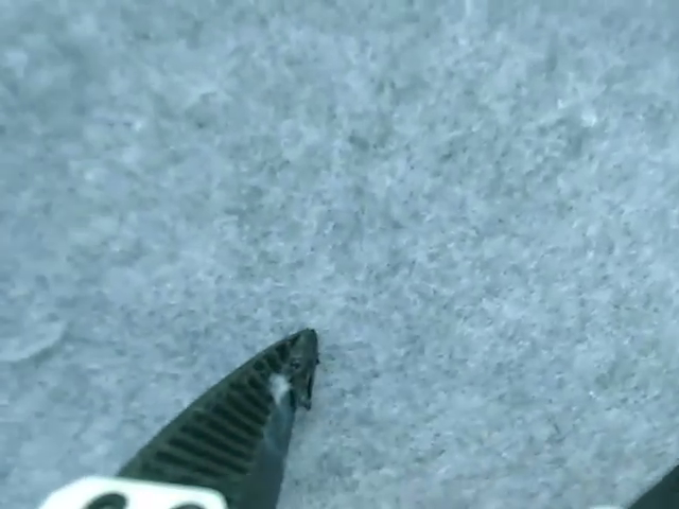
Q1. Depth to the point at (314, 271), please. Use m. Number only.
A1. 0.115

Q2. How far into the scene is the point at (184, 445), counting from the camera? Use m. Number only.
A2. 0.085

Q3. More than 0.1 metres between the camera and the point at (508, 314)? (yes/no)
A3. yes

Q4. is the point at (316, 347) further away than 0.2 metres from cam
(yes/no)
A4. no

